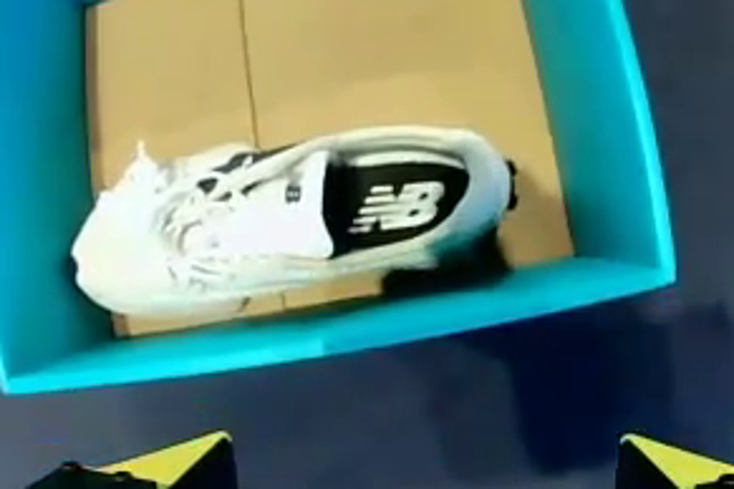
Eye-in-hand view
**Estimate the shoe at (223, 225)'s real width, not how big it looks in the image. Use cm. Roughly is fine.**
7 cm

